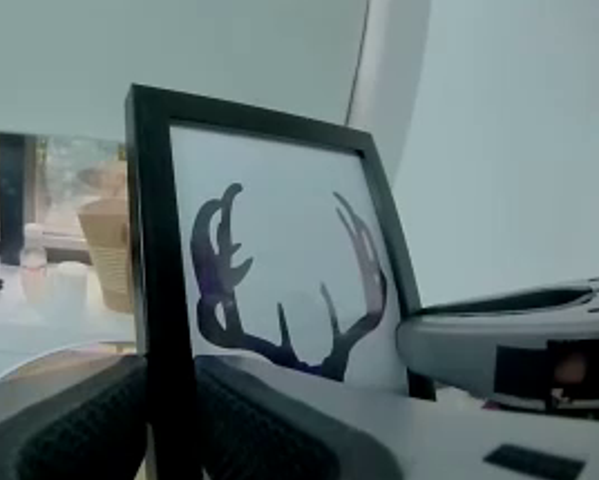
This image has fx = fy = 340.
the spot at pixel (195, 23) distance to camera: 66.0 cm
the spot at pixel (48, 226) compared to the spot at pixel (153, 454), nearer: The spot at pixel (153, 454)
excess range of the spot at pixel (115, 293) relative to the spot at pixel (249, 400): 62.3 cm
